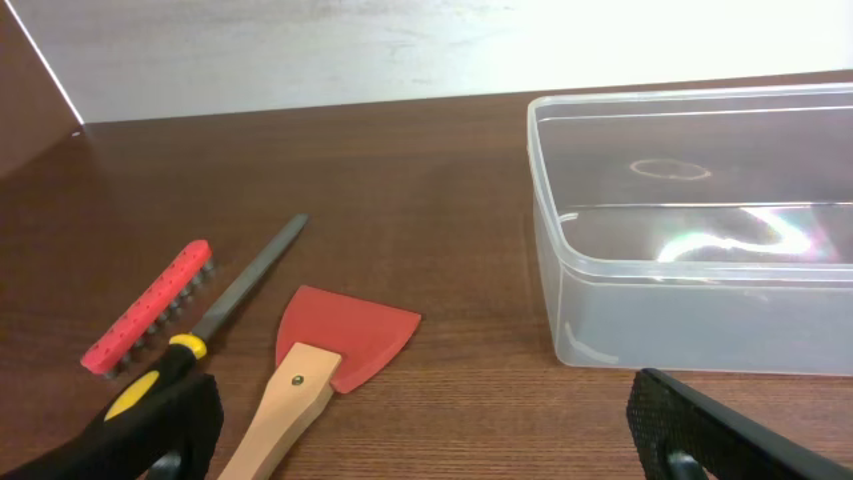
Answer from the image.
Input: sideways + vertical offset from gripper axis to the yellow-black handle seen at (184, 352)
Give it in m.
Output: It's 0.157 m to the left and 0.114 m down.
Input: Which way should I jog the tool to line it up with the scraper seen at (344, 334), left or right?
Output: Left, that's it.
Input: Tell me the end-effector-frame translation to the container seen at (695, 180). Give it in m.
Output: The TCP reaches the container seen at (695, 180) after a tool-frame translation of 0.220 m to the right, 0.039 m down and 0.271 m forward.
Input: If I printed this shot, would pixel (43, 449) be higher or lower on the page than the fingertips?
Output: In the shot, pixel (43, 449) appears lower than the fingertips.
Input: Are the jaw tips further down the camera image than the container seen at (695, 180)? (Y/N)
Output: Y.
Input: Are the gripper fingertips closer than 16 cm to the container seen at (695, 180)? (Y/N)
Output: N
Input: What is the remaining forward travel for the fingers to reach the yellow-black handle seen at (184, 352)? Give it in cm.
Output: About 14.6 cm.
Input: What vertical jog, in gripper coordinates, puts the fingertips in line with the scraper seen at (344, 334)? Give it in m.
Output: The gripper's vertical error to the scraper seen at (344, 334), expressed in its own frame, is 0.112 m down.
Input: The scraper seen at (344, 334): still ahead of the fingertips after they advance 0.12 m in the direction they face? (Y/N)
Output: Y
